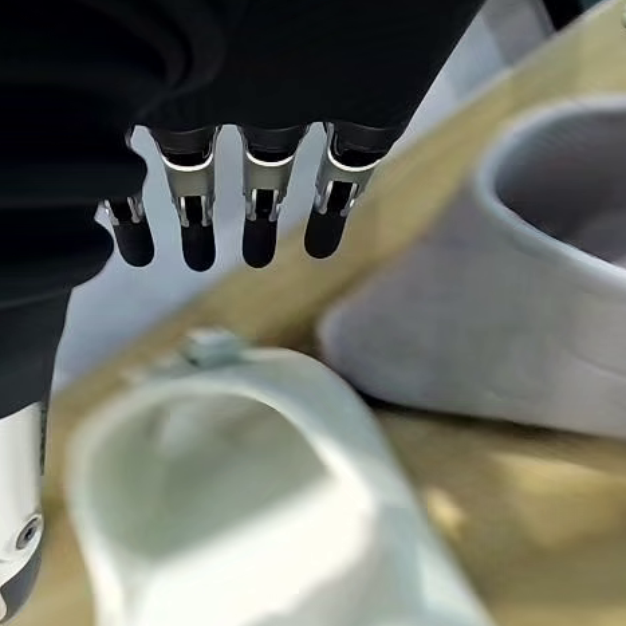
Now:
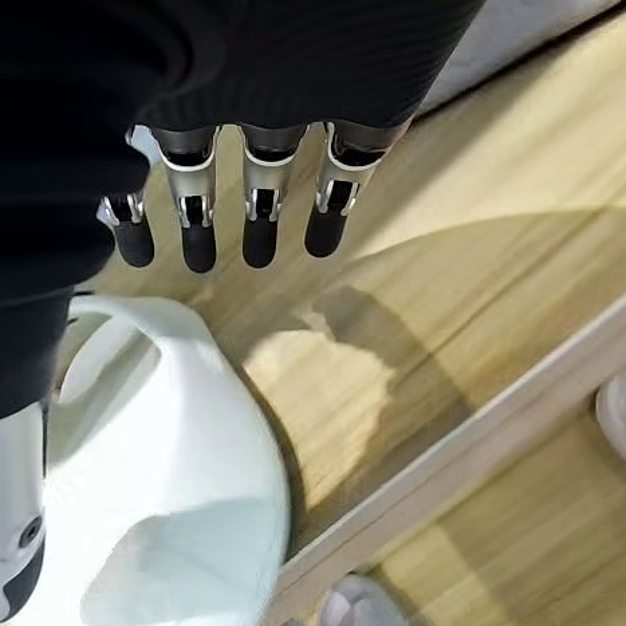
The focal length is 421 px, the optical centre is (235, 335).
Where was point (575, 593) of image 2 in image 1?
out of view
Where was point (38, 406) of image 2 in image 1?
on the gripper
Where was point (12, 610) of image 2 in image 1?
on the gripper
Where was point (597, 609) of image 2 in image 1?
out of view
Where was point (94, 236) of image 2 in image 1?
on the gripper
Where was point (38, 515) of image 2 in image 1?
on the gripper
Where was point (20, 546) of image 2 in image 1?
on the gripper
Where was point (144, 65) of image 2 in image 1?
on the gripper
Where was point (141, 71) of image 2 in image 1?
on the gripper
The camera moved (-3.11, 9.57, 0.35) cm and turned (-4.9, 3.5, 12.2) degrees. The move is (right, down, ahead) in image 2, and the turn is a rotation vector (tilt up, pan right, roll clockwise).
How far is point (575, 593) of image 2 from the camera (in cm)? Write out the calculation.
In image 1: out of view, so can't triangulate
Depth by eye ≈ 30.5 cm
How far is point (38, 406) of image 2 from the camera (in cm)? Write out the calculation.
In image 1: it moves with the camera, so can't triangulate
Depth by eye ≈ 6.6 cm
